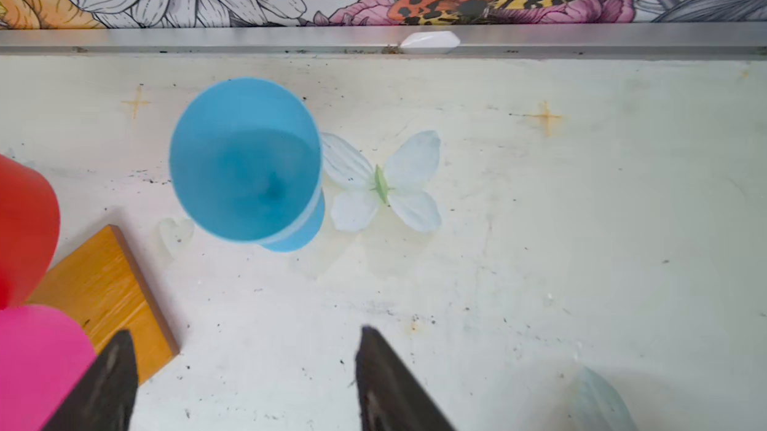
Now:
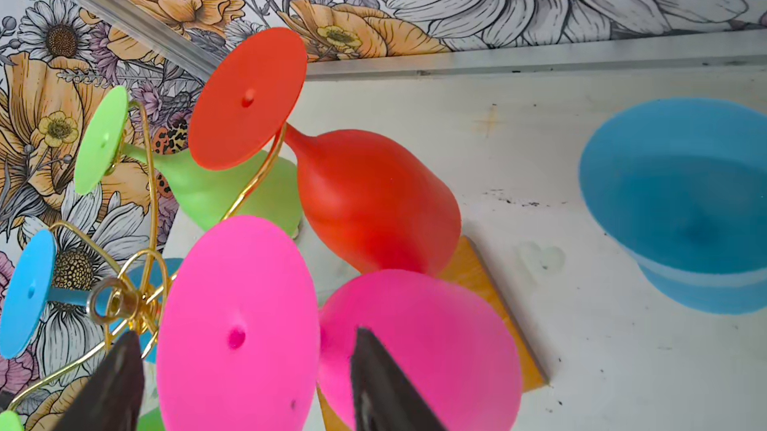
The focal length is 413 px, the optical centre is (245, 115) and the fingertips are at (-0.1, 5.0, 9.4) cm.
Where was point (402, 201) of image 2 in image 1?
out of view
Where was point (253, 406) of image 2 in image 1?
out of view
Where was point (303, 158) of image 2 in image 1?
out of view
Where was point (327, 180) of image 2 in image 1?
out of view
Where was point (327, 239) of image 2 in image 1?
out of view
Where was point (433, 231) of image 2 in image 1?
[14, 245]
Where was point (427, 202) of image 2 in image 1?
[1, 211]
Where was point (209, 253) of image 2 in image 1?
out of view
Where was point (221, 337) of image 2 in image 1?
out of view
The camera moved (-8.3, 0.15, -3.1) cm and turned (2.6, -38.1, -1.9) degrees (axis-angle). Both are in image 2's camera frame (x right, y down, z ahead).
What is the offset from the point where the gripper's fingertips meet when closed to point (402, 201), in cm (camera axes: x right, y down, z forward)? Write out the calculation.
Same point in image 1: out of view, so can't triangulate
Estimated depth ~ 23.2 cm
Right of the camera ~ 8.8 cm
Down from the camera ~ 4.5 cm
From the fingertips = (right, down, depth) - fingertips = (8.8, 4.5, 23.2) - (-0.1, 5.0, 9.4) = (8.9, -0.5, 13.8) cm
Would the fingertips close on that exact spot? no
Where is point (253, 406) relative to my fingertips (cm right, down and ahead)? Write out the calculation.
Same point in image 1: out of view, so can't triangulate
Estimated depth ~ 12.1 cm
Right of the camera ~ 0.3 cm
Down from the camera ~ 8.0 cm
From the fingertips = (right, down, depth) - fingertips = (0.3, 8.0, 12.1) - (-0.1, 5.0, 9.4) = (0.4, 3.0, 2.7) cm
Would the fingertips close on that exact spot? no
